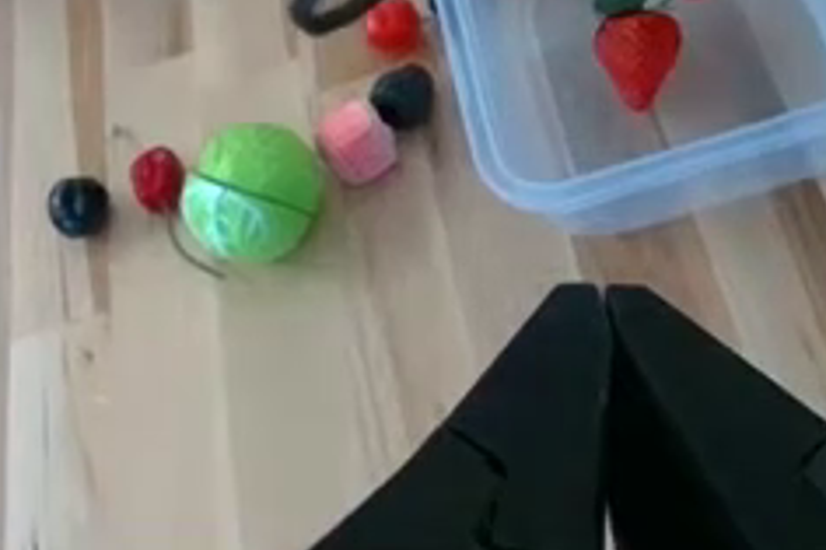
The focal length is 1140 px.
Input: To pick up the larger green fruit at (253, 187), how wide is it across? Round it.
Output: 5 cm
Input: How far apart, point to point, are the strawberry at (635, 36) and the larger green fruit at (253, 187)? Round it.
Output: 15 cm
